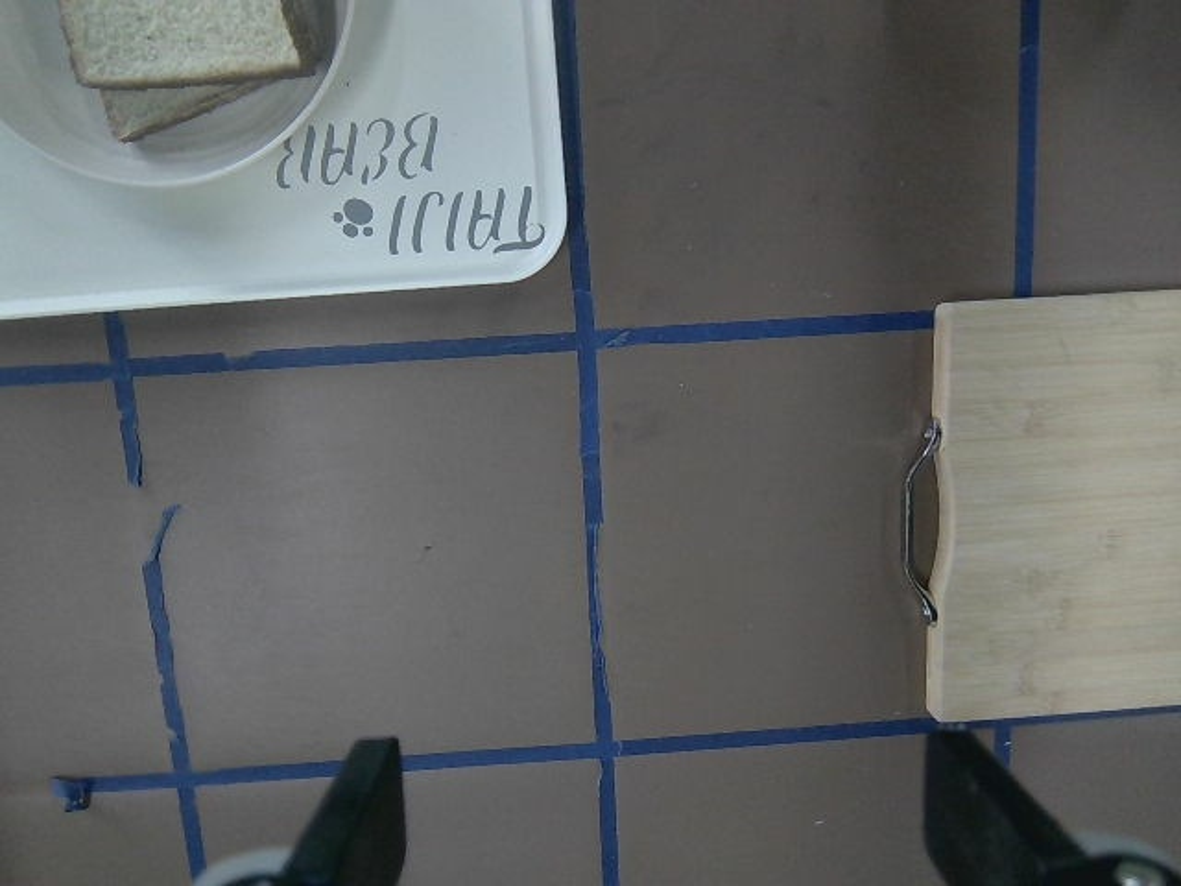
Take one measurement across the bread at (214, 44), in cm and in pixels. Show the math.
True span: about 10.8 cm
Opposite edges: (71, 44), (314, 44)
Span in pixels = 314 - 71 = 243 px
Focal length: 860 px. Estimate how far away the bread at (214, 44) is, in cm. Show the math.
Depth = focal length * true span / span in pixels = 860 * 10.8 / 243 = 38.2 cm
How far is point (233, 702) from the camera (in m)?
0.486
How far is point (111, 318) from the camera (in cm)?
44.4
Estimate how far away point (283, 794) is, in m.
0.500
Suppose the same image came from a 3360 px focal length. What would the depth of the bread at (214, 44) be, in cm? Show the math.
Depth = focal length * true span / span in pixels = 3360 * 10.8 / 243 = 149.3 cm
